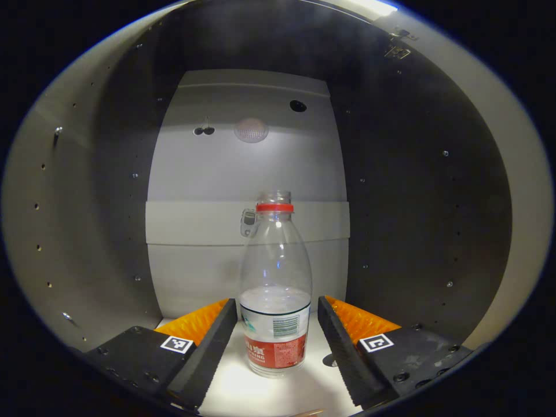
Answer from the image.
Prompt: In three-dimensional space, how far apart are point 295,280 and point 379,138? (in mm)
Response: 289 mm

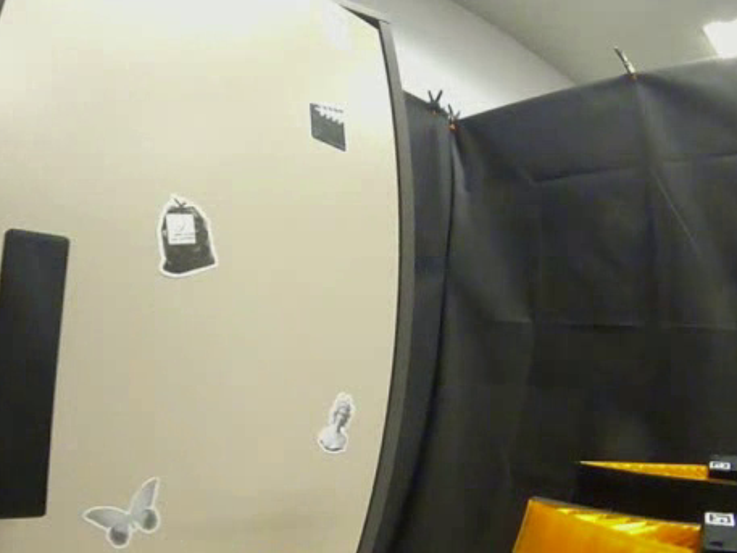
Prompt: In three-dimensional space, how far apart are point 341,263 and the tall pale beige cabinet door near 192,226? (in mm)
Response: 121 mm

